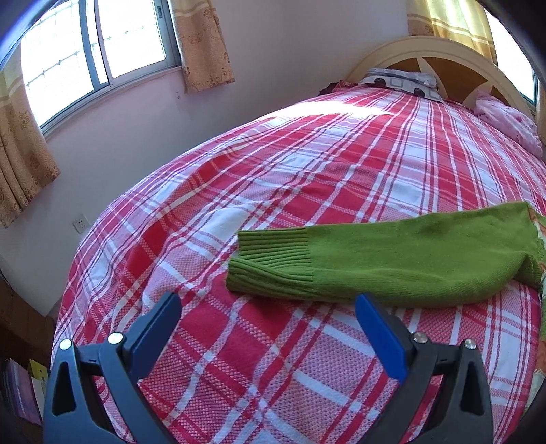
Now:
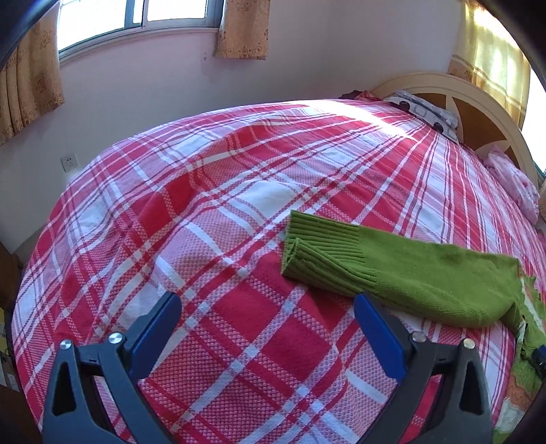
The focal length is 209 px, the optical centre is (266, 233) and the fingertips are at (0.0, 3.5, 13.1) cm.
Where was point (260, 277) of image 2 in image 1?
[215, 295]
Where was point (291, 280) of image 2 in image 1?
[236, 293]
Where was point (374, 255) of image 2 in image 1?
[323, 253]
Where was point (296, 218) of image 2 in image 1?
[242, 237]
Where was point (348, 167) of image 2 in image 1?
[307, 168]
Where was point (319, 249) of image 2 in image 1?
[254, 261]
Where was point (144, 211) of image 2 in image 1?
[129, 260]
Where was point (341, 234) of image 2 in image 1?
[288, 240]
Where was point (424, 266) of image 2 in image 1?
[392, 248]
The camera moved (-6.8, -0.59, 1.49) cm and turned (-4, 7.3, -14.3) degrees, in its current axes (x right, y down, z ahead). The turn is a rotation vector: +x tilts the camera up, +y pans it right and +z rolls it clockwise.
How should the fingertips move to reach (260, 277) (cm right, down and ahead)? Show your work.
Match in image 1: (215, 295)
Lens distortion: small
Without the rotation = (215, 295) rotated by (4, -7.3, 14.3) degrees = (174, 264)
Parallax in x = 174 − 260 = -86 px
Pixels from centre = 174 − 266 = -92 px
Depth = (focal length × move right − pixels from centre × move ahead) / parallax = (209 × (-6.8) − (-92) × 1.49) / (-86) = (-1421.2 − (-137.08)) / (-86) = -1284.12 / (-86) = 14.9 cm
Right of the camera = (x − centre x) × depth / focal length = (260 − 266) × 14.9 / 209 = -0.4 cm
Down from the camera = (y − centre y) × depth / focal length = (277 − 233) × 14.9 / 209 = 3.1 cm
From the fingertips = (right, down, depth) − fingertips = (-0.4, 3.1, 14.9) − (0.0, 3.5, 13.1) = (-0.4, -0.4, 1.8) cm
Is that point where the fingertips would close? no
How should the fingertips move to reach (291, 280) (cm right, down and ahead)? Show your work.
Match in image 1: (236, 293)
Lens distortion: small
Without the rotation = (236, 293) rotated by (4, -7.3, 14.3) degrees = (197, 267)
Parallax in x = 197 − 291 = -94 px
Pixels from centre = 197 − 266 = -69 px
Depth = (focal length × move right − pixels from centre × move ahead) / parallax = (209 × (-6.8) − (-69) × 1.49) / (-94) = (-1421.2 − (-102.81)) / (-94) = -1318.39 / (-94) = 14.0 cm
Right of the camera = (x − centre x) × depth / focal length = (291 − 266) × 14.0 / 209 = 1.7 cm
Down from the camera = (y − centre y) × depth / focal length = (280 − 233) × 14.0 / 209 = 3.1 cm
From the fingertips = (right, down, depth) − fingertips = (1.7, 3.1, 14.0) − (0.0, 3.5, 13.1) = (1.7, -0.4, 0.9) cm
Is that point where the fingertips would close? maybe
